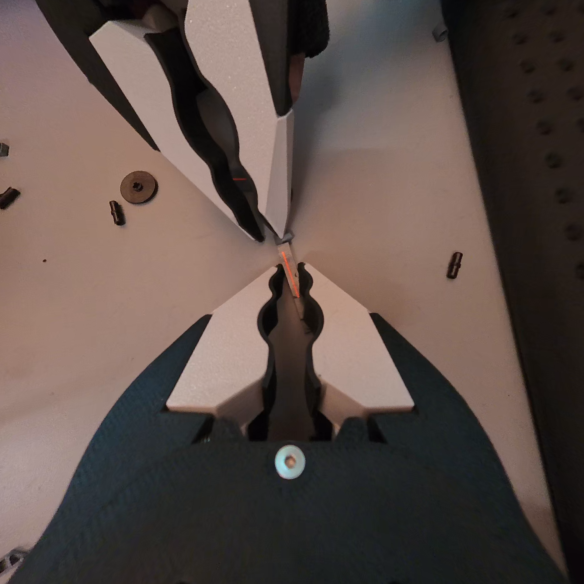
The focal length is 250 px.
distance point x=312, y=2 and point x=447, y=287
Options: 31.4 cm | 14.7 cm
14.7 cm
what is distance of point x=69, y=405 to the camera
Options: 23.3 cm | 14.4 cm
14.4 cm
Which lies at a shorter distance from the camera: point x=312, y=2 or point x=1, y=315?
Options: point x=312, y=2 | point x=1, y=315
point x=312, y=2
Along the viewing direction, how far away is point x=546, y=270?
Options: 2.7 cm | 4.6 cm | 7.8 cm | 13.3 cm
13.3 cm
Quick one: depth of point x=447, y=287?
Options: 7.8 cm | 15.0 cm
15.0 cm
